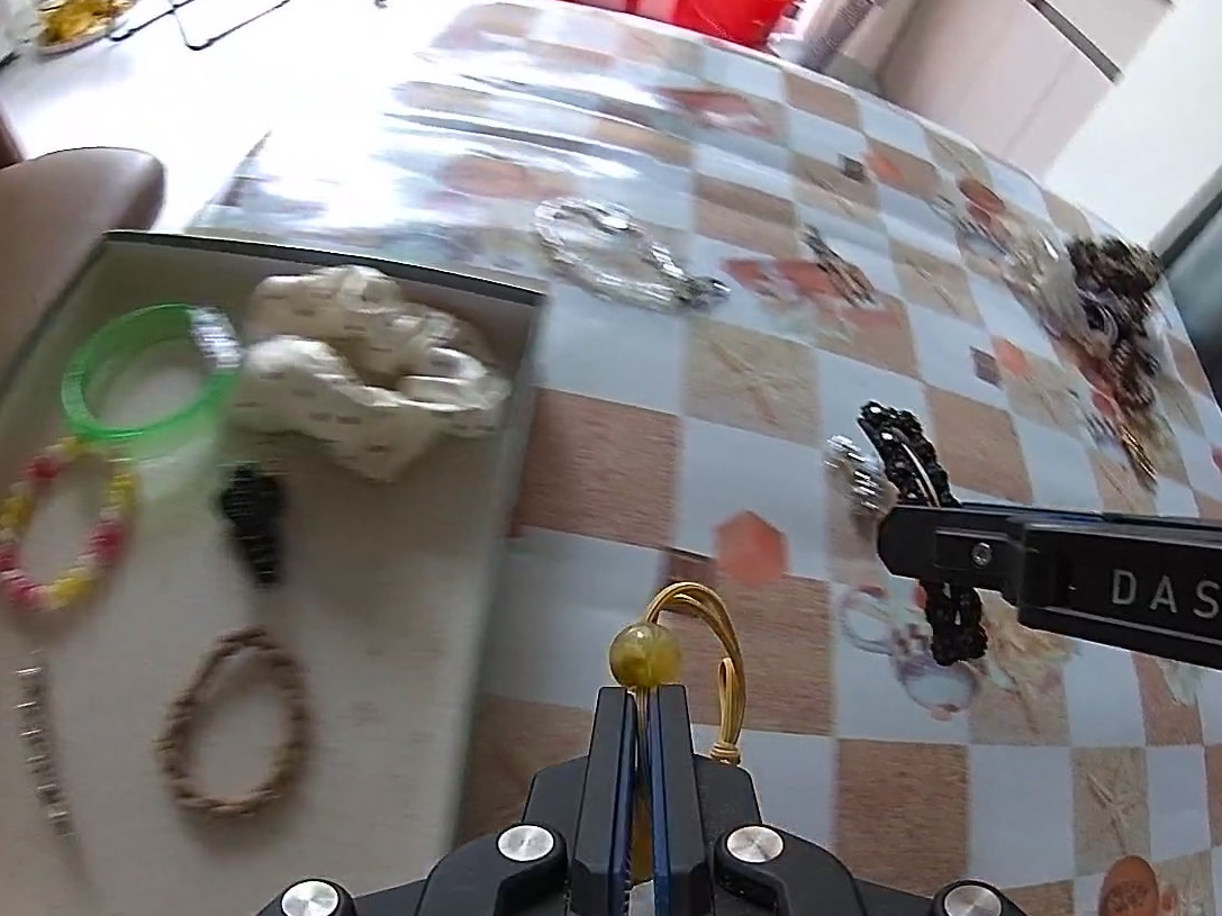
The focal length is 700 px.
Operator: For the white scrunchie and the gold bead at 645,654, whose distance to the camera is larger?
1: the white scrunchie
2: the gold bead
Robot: 1
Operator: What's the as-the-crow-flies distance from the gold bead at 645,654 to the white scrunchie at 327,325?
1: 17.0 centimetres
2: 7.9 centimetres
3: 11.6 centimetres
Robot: 1
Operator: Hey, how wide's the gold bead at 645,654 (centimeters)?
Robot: 1.4 centimetres.
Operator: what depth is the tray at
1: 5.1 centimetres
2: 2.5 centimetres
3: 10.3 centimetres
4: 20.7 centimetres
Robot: 4
